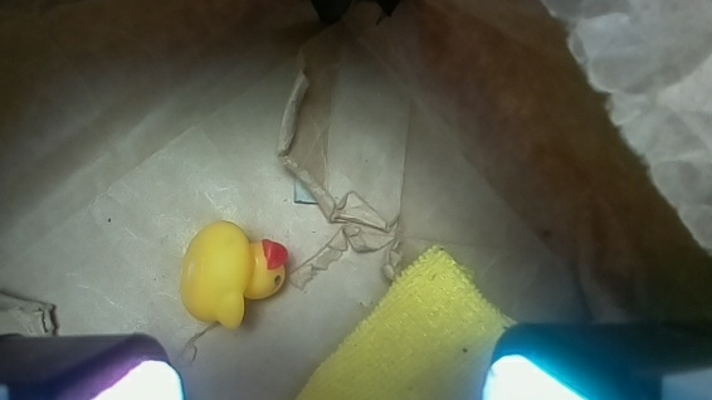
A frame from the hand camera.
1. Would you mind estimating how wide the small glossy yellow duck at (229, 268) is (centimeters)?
About 2.9 cm, judging by the image.
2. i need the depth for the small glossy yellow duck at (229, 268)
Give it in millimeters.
124 mm, roughly.
